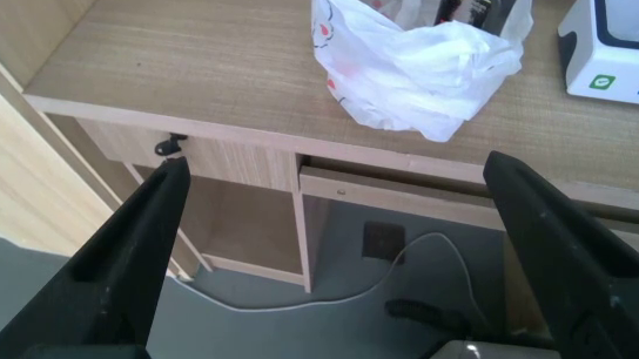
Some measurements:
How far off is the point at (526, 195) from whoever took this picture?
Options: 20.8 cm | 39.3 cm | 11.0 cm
11.0 cm
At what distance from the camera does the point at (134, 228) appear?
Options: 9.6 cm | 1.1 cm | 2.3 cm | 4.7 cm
9.6 cm
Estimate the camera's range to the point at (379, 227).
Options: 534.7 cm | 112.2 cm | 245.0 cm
112.2 cm
